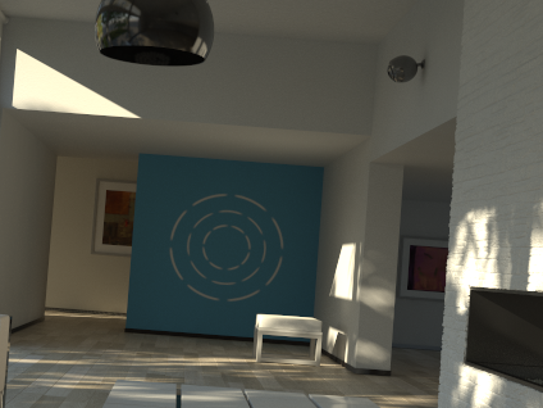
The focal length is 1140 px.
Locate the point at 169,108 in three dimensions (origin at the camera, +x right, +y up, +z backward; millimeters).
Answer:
(-945, 884, -10490)

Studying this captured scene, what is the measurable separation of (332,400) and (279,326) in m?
5.68

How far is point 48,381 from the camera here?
7798 millimetres

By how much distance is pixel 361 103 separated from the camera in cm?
1064

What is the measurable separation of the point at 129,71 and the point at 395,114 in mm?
2571

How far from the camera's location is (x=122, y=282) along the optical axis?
17.6 m

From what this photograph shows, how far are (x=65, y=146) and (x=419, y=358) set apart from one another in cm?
491

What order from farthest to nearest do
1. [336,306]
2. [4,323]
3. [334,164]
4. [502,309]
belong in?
[334,164], [336,306], [502,309], [4,323]

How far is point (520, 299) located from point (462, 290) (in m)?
0.30

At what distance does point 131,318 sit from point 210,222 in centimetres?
152

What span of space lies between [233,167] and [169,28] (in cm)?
1142

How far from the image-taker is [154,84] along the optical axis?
34.4 feet

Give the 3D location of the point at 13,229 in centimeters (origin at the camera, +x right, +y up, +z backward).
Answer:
(-267, -26, -1159)

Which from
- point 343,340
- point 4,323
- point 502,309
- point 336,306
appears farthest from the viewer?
point 336,306

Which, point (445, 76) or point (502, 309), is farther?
point (445, 76)

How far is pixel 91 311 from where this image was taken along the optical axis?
17511 millimetres

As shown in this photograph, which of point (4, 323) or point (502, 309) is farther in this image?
point (502, 309)

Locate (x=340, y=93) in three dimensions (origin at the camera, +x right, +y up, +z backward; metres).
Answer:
(0.63, 1.03, -10.63)

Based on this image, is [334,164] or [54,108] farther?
[334,164]

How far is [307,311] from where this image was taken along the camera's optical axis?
13.9 meters

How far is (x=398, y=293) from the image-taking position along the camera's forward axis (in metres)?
15.1

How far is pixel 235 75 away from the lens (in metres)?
10.6

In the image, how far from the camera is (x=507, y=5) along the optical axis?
575 centimetres
